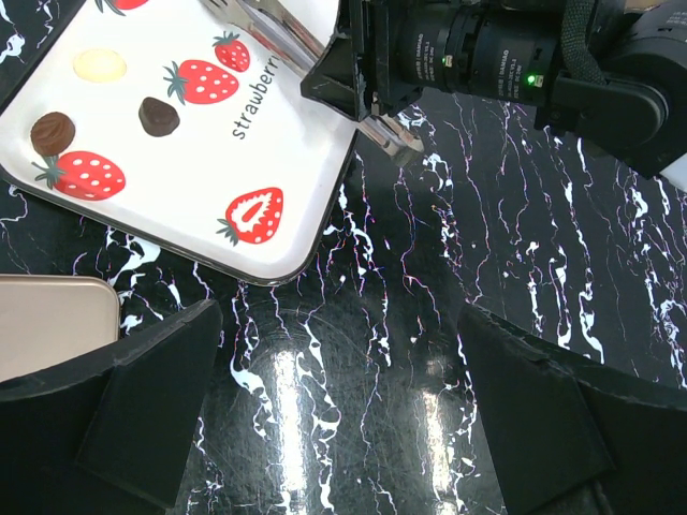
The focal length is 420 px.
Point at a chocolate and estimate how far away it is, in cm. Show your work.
Position in the image: (54, 131)
Edges: (35, 150), (68, 118)
Apparent size = √((68 − 35)² + (150 − 118)²) = 46 px
Physical size ≈ 3.6 cm
Depth = focal length × physical size ÷ apparent size = 420 × 3.6 ÷ 46 = 32.9 cm
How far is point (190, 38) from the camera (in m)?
0.39
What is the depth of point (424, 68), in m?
0.28
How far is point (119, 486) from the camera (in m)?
0.08
